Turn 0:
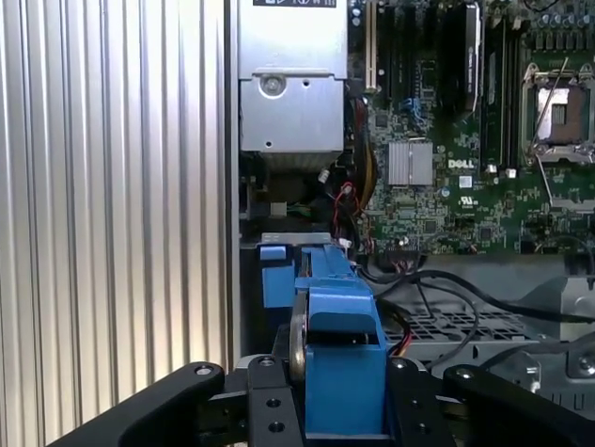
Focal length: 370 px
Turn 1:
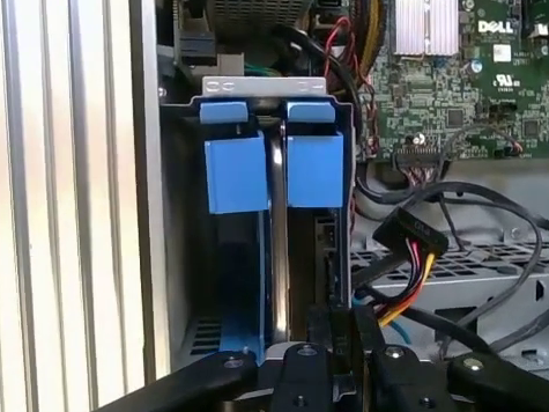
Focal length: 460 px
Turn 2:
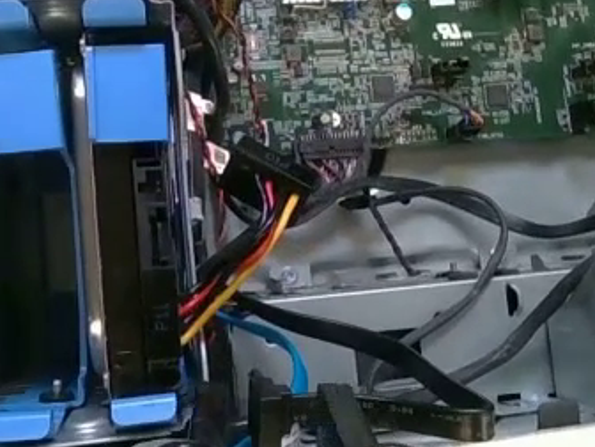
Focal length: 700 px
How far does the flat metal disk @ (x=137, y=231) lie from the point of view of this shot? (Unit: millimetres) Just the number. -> 183
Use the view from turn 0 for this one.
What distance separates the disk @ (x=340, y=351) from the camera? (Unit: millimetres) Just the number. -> 111
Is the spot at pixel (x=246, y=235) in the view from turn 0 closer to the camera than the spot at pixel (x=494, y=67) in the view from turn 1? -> yes
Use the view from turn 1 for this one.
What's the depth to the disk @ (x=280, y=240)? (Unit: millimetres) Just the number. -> 174
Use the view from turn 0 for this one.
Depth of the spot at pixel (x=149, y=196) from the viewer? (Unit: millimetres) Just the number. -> 391
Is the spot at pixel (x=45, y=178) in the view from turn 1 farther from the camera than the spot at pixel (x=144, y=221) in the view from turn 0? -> no
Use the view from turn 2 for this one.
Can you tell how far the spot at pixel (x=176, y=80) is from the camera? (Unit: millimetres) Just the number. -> 184
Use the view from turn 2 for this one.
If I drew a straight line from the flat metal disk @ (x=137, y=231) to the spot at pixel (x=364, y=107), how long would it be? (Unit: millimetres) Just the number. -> 180
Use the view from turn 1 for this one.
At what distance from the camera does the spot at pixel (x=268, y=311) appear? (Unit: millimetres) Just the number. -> 184
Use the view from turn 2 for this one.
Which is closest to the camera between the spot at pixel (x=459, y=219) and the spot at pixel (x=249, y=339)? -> spot at pixel (x=249, y=339)
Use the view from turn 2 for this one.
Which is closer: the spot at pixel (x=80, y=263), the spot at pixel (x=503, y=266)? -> spot at pixel (x=80, y=263)
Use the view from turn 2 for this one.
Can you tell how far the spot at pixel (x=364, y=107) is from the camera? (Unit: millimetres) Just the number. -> 337
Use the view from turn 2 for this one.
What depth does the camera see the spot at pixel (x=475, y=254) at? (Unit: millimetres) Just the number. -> 355
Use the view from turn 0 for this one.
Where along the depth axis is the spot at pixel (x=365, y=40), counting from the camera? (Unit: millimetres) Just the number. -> 356
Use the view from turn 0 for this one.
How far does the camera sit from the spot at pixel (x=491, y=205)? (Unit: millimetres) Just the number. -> 376
